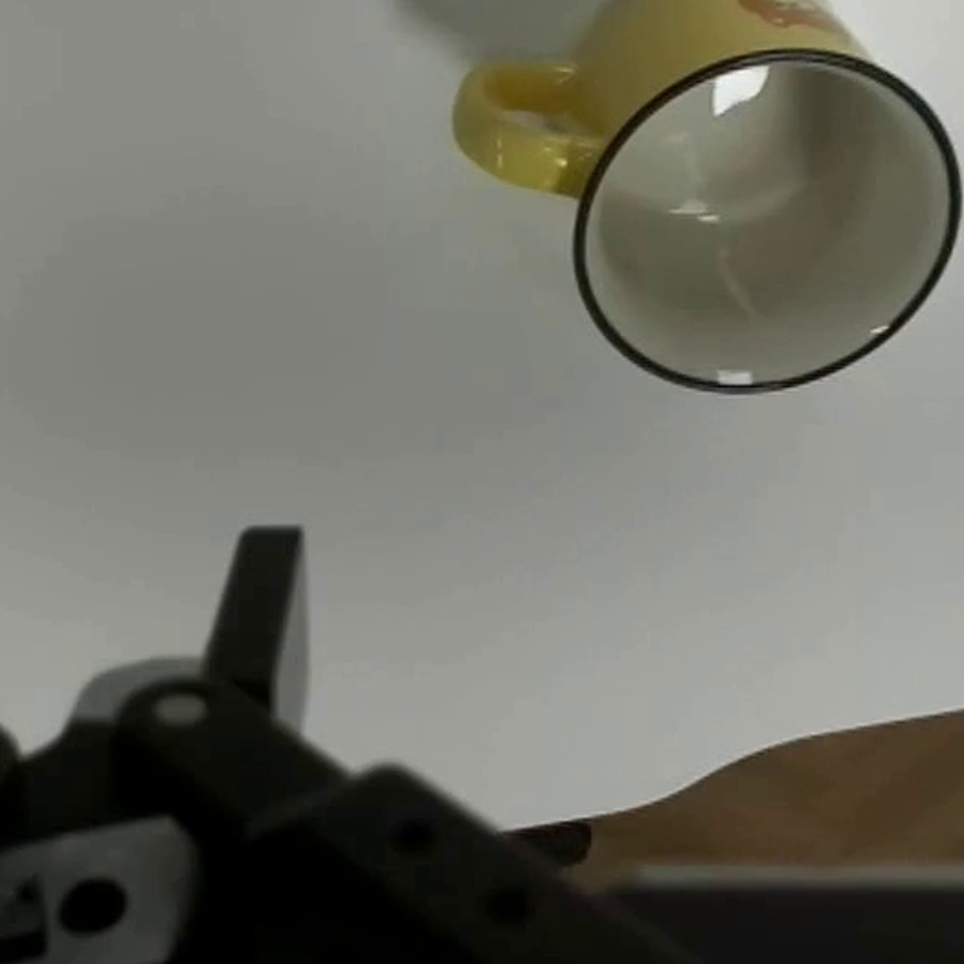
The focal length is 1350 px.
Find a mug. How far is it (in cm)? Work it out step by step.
Pixel: (746, 149)
Endpoints: (604, 8), (867, 353)
Apparent size = √((867 − 604)² + (353 − 8)²) = 434 px
Physical size ≈ 12.0 cm
Depth = focal length × physical size / apparent size = 1350 × 12.0 / 434 = 37.3 cm
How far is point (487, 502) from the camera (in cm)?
50.1
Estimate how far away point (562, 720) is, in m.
0.580
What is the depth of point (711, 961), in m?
0.087
